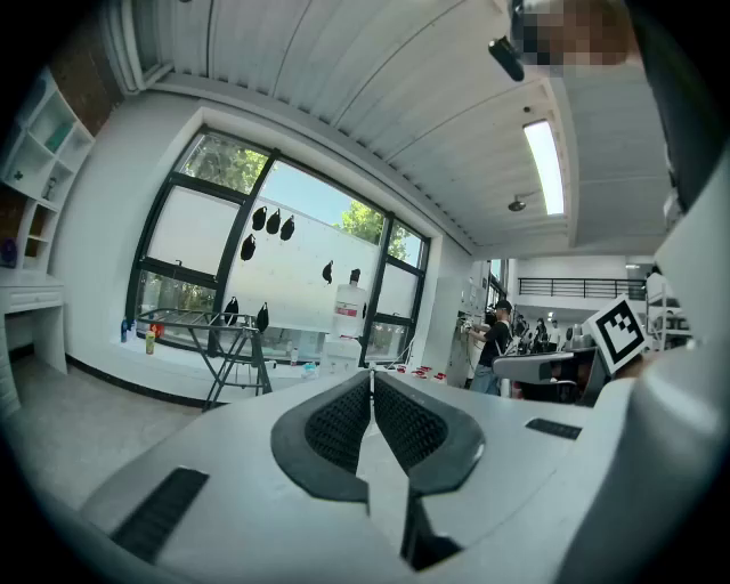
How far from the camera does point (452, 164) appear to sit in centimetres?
156.5

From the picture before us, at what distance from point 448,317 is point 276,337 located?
2175 mm

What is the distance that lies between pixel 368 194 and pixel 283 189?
1.044 m

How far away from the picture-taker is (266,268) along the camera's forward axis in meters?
1.560

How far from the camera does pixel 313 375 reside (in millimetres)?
1539

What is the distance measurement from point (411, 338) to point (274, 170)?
293.8cm

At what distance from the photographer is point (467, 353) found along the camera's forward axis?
2.418 m

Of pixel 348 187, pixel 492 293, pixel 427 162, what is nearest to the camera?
pixel 427 162

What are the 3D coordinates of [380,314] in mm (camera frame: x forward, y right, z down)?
(2313, 154, 331)

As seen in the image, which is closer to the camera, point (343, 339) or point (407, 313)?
point (343, 339)

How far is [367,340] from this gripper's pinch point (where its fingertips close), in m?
2.166

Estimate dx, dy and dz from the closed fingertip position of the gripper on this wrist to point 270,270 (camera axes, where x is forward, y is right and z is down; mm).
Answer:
(1477, -995, -245)

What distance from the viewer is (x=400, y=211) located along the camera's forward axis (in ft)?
7.482

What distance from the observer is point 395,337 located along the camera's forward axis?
259.2 centimetres

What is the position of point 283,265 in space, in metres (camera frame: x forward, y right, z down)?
(1.655, -0.882, -0.256)

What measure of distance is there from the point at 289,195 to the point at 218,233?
825 mm

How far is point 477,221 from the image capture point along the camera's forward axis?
8.027ft

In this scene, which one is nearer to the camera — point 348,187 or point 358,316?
point 358,316

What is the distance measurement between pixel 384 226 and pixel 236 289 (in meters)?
1.978

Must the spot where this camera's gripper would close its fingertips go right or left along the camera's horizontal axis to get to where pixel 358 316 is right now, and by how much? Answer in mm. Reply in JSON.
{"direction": "left", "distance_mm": 94}

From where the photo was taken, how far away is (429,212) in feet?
7.592

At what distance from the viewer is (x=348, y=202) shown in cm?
205.2

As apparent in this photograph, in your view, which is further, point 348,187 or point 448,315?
point 448,315

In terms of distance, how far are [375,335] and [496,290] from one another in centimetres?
528.3

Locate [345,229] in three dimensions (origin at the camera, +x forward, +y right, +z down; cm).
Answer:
(204.2, -29.6, -74.3)

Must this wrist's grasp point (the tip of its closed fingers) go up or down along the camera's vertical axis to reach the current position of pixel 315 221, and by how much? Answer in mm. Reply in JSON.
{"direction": "up", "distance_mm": 823}

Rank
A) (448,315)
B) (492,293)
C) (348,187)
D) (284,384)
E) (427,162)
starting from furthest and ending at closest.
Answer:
(492,293) → (448,315) → (348,187) → (427,162) → (284,384)
